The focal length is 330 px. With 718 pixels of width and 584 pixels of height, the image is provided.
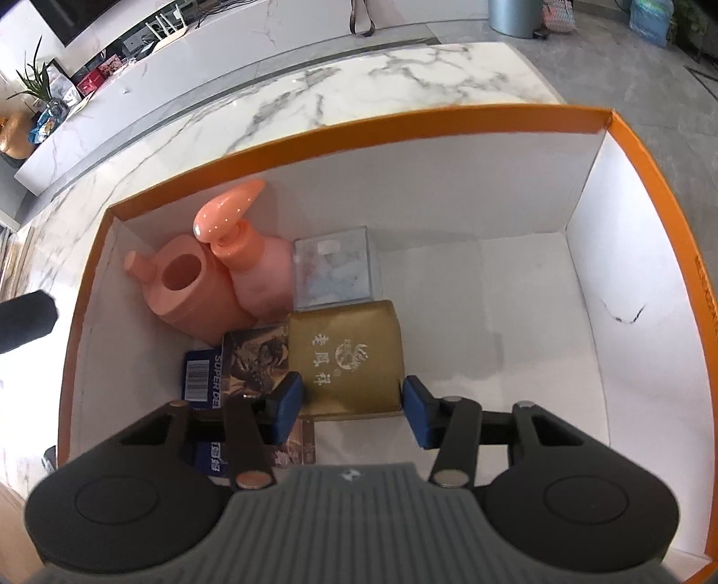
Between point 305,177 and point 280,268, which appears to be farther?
point 280,268

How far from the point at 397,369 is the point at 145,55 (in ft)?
6.148

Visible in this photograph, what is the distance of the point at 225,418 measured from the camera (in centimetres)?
8.1

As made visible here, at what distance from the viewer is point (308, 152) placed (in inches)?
5.70

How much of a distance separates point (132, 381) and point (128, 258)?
74 mm

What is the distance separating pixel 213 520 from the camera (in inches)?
1.75

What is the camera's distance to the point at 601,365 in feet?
0.541

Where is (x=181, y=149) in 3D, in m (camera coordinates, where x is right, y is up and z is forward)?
(-0.223, 0.198, 0.361)

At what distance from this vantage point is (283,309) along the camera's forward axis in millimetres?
204

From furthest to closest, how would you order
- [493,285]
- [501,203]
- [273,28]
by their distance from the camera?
[273,28] → [493,285] → [501,203]

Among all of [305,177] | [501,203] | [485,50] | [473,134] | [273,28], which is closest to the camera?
[473,134]

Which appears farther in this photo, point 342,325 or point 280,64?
point 280,64

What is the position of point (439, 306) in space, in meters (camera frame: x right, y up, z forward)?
(0.054, -0.002, 0.208)

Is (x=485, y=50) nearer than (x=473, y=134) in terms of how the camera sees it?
No

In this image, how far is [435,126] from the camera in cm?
13.2

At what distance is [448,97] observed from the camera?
0.942 ft

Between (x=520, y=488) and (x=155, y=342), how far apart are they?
0.718 feet

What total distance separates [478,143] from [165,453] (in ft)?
0.551

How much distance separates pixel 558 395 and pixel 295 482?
0.176 meters

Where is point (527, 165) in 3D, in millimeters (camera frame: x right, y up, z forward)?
(91, 72, 150)

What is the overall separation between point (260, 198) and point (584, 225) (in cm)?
19.3

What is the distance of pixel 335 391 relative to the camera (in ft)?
0.525

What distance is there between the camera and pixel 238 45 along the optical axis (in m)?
1.126
